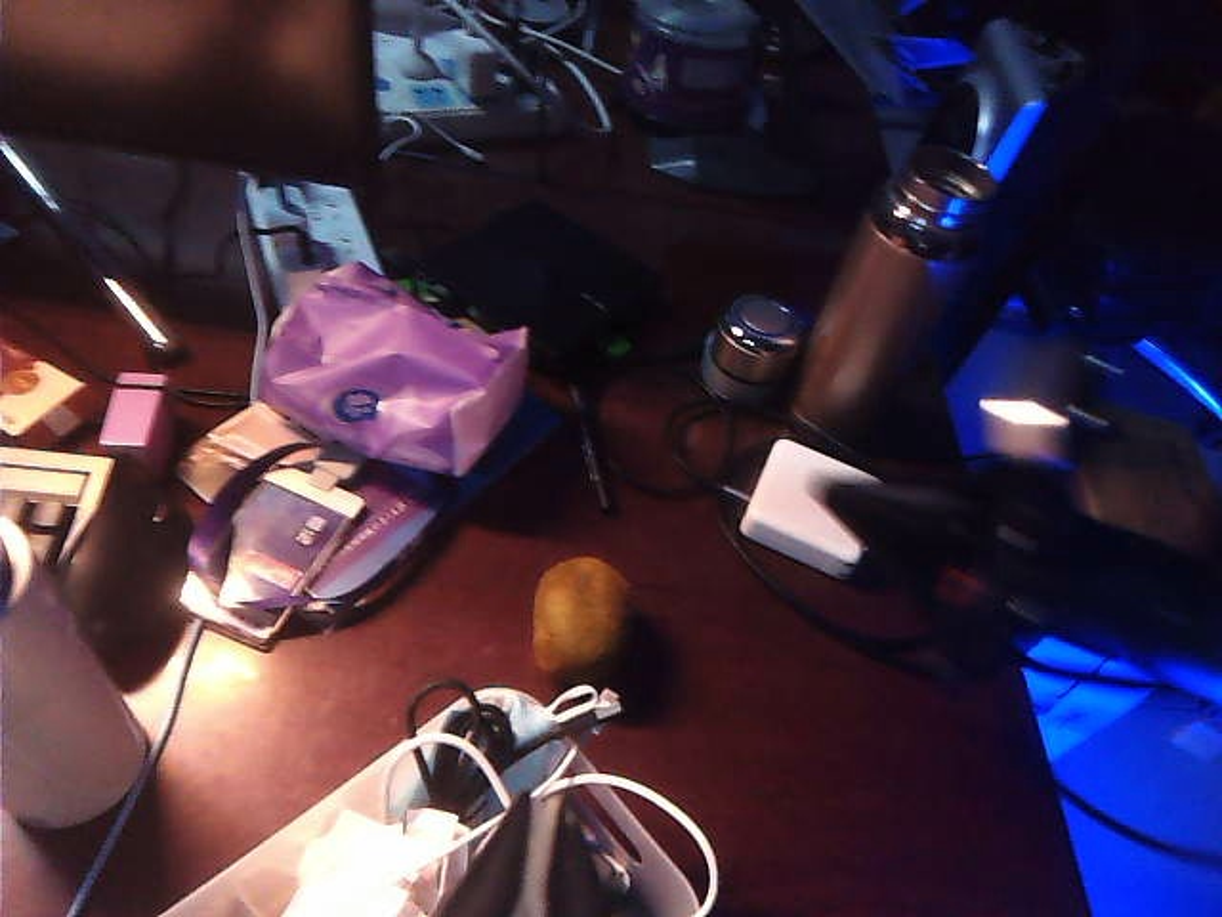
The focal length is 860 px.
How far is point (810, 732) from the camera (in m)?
0.512
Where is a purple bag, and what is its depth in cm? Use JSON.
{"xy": [396, 383], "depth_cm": 51.7}
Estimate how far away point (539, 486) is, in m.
0.587
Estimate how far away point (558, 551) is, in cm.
55.9
